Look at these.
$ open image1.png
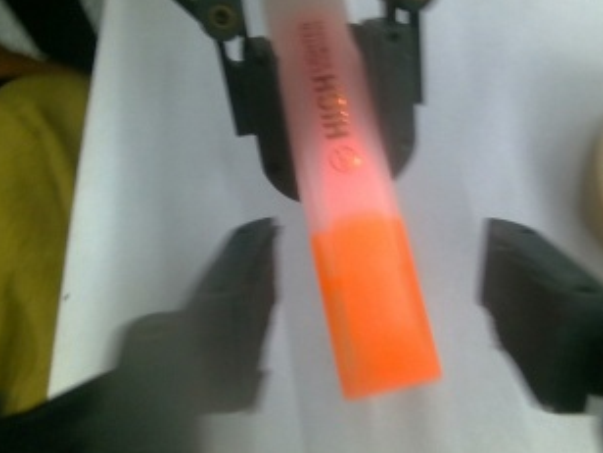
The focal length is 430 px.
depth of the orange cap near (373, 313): 0.088 m.
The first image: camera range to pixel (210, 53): 0.197 m.
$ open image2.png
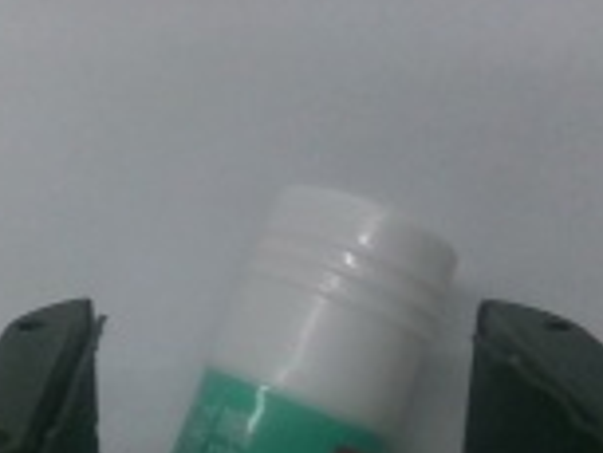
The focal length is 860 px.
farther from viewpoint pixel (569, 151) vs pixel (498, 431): Pixel (569, 151).
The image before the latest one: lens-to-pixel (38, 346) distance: 0.242 m.
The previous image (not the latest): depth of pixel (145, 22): 0.204 m.
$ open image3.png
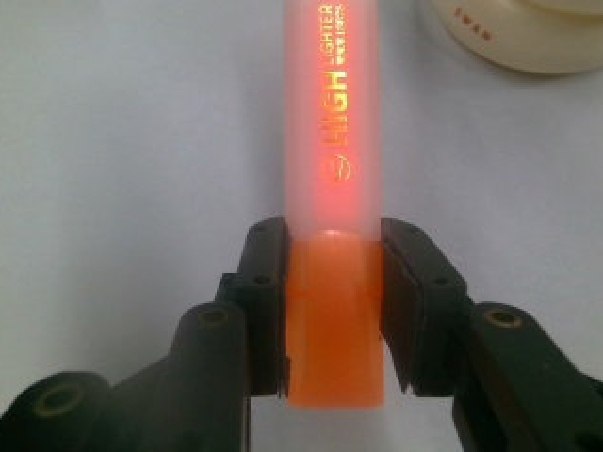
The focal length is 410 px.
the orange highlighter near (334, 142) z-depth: 0.086 m.
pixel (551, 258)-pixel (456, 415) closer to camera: Pixel (456, 415).
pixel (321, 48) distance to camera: 0.087 m.
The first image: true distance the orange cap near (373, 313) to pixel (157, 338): 0.043 m.
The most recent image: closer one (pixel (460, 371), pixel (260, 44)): Pixel (460, 371).
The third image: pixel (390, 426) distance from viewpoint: 0.142 m.
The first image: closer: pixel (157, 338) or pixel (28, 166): Pixel (157, 338).
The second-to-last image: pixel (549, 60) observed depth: 0.134 m.
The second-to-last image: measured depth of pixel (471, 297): 0.126 m.
